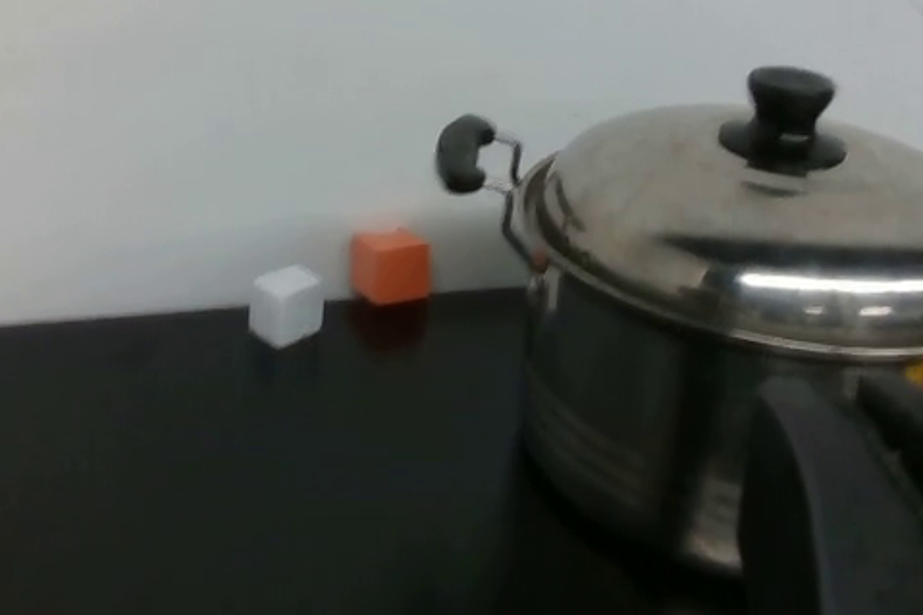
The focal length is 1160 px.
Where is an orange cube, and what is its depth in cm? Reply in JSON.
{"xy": [390, 265], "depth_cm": 69.0}
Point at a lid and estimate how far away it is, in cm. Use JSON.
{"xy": [765, 220], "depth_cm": 45.8}
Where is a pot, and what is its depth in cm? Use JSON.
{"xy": [640, 444], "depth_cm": 48.4}
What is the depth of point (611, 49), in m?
0.712
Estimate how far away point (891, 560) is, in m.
0.078
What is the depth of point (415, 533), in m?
0.503
